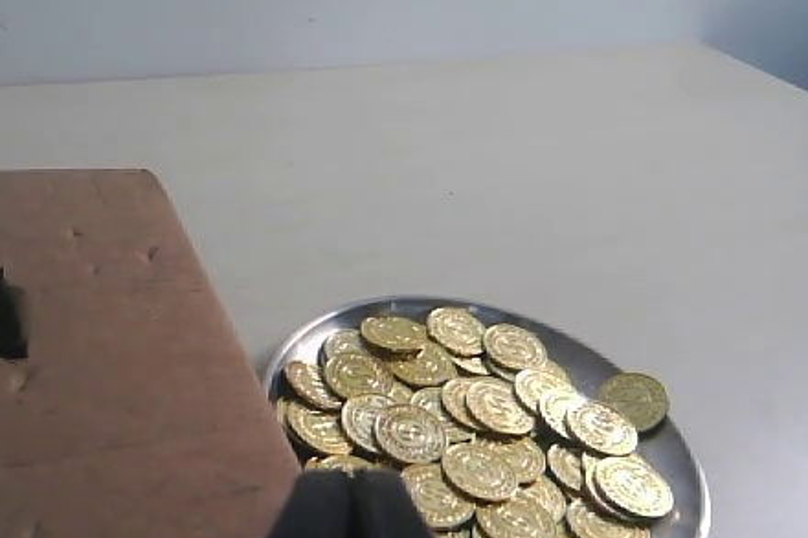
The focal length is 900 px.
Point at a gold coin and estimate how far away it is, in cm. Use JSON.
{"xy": [636, 395], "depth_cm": 45.4}
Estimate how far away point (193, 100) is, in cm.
69.1
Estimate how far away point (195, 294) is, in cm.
29.2
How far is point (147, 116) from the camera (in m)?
0.65
